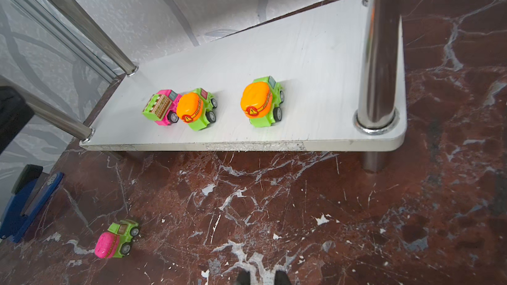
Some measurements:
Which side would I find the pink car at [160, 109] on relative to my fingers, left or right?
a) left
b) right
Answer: a
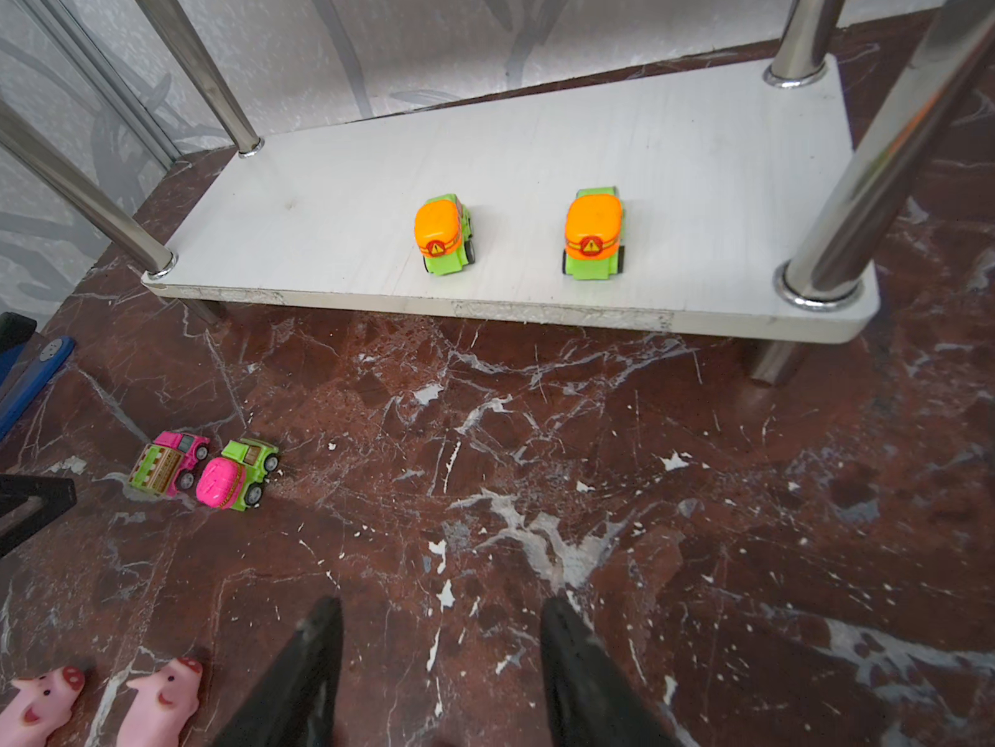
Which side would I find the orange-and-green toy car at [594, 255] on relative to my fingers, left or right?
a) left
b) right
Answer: b
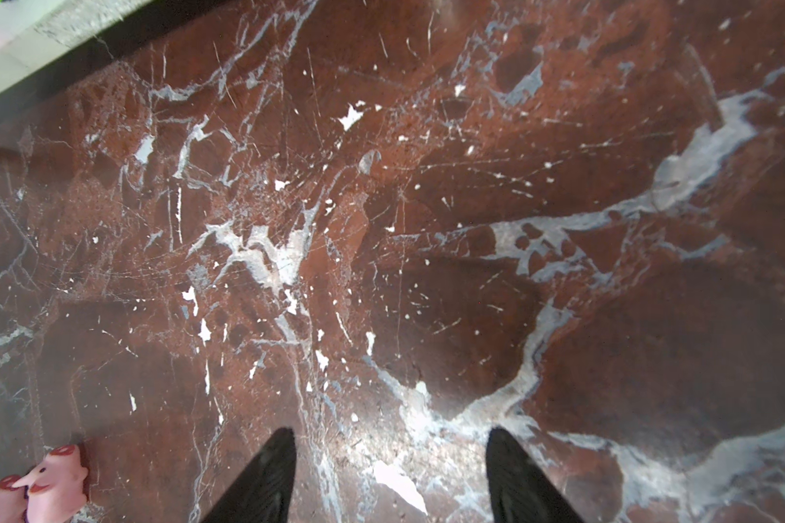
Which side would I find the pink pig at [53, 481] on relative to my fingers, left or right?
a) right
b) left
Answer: b
